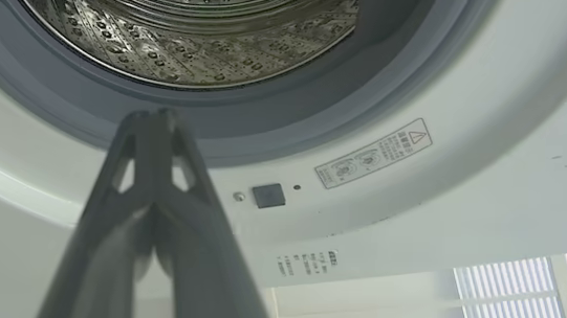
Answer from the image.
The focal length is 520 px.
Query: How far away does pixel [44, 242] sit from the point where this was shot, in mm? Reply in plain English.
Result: Seen from the camera, pixel [44, 242] lies at a depth of 426 mm.
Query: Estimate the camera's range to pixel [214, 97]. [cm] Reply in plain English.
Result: The camera sees pixel [214, 97] at a depth of 41.5 cm.
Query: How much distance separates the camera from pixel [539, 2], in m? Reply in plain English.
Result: The camera is separated from pixel [539, 2] by 0.324 m.
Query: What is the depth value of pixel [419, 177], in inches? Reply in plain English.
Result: Pixel [419, 177] is at a depth of 16.1 in.
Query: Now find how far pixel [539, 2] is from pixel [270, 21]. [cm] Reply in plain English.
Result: As the crow flies, pixel [270, 21] to pixel [539, 2] is 46.7 cm.
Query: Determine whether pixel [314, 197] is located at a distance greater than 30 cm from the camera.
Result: Yes
